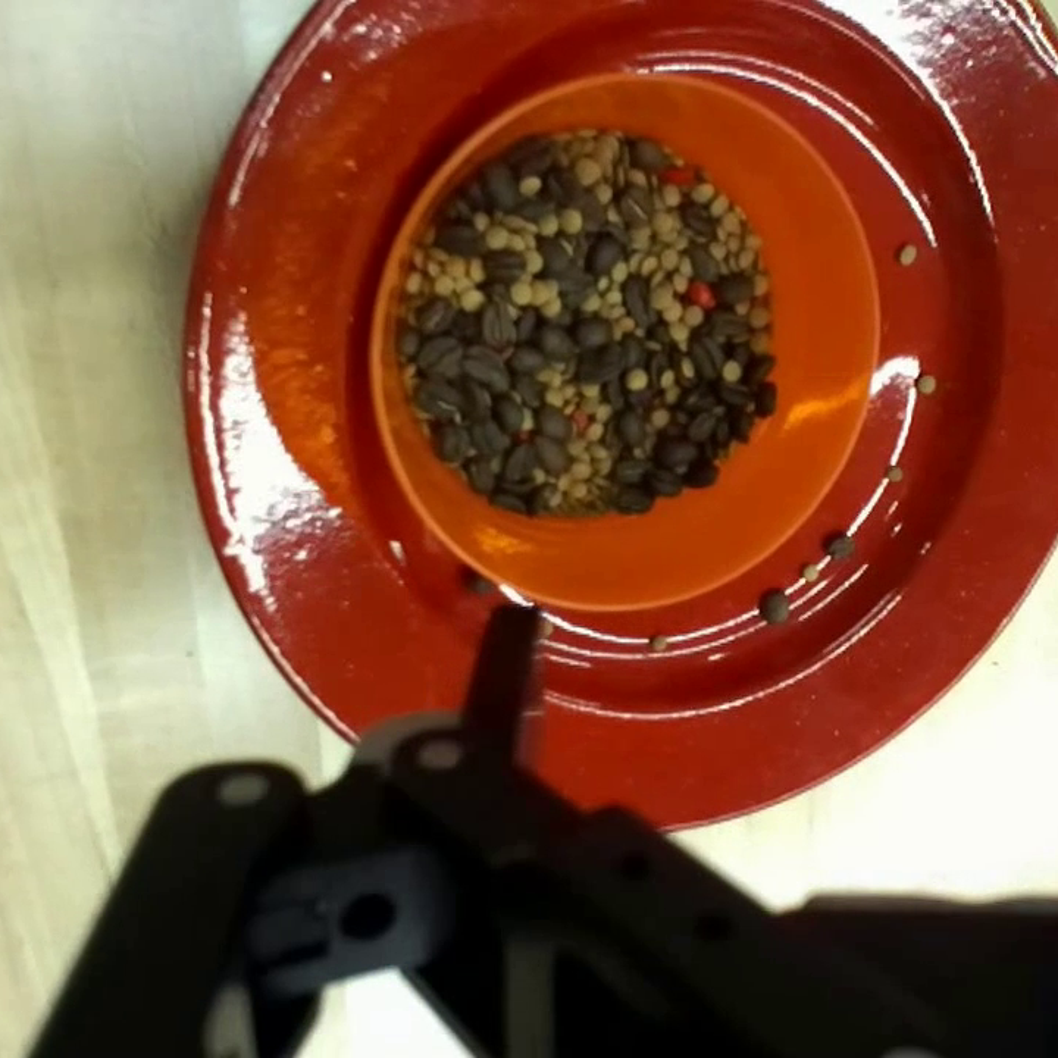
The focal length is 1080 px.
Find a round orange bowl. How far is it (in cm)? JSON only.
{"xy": [588, 563], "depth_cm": 27.4}
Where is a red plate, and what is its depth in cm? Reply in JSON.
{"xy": [933, 97], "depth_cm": 27.0}
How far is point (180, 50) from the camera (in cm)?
23.2
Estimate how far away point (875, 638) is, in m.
0.32
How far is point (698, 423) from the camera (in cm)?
27.3
